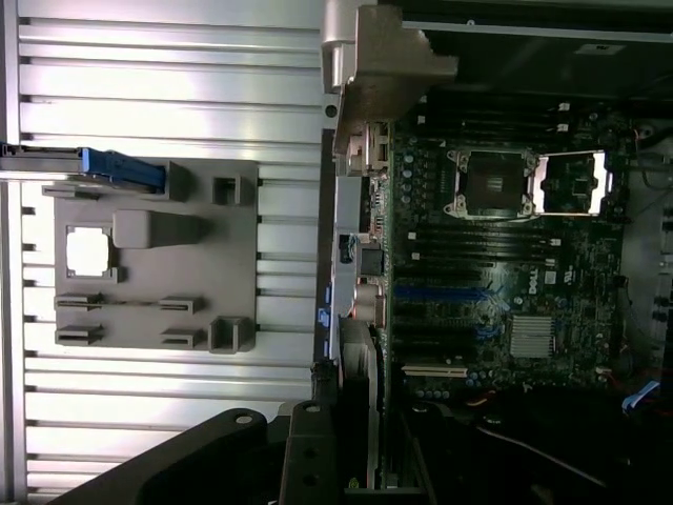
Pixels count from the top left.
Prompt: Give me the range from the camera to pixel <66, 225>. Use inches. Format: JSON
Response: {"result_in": 17.0}

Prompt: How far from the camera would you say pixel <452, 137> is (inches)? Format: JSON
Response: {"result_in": 16.7}

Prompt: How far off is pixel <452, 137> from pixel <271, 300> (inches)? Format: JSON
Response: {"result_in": 10.1}

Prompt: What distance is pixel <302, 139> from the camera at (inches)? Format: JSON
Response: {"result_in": 17.4}

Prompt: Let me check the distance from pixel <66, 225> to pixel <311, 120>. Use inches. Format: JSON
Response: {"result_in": 11.1}

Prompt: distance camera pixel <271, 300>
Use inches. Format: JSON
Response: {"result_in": 18.0}

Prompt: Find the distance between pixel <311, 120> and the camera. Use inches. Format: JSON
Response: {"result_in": 17.3}

